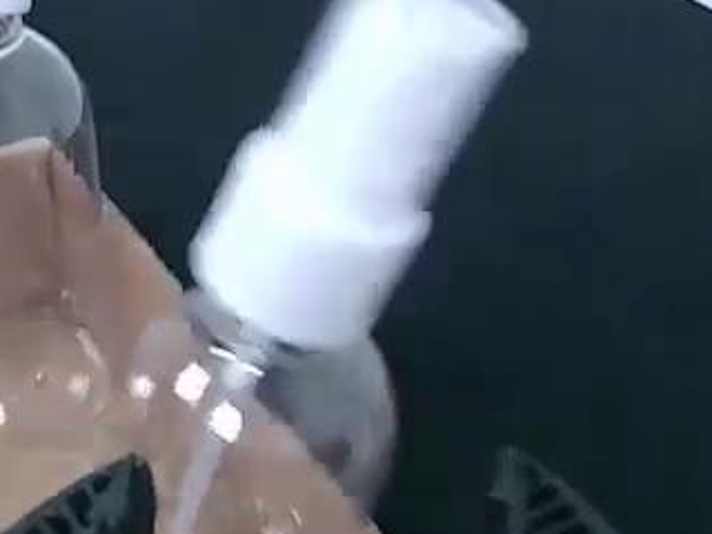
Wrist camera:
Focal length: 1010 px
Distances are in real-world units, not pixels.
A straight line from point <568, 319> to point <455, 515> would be 7.1 cm long.
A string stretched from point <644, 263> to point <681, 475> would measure 7.2 cm.
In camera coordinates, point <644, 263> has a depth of 29.6 cm.
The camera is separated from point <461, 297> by 28.0 cm.
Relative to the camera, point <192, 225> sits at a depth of 30.1 cm.
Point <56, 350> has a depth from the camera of 24.3 cm.
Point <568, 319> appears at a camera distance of 27.7 cm.
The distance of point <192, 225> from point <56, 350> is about 7.1 cm.
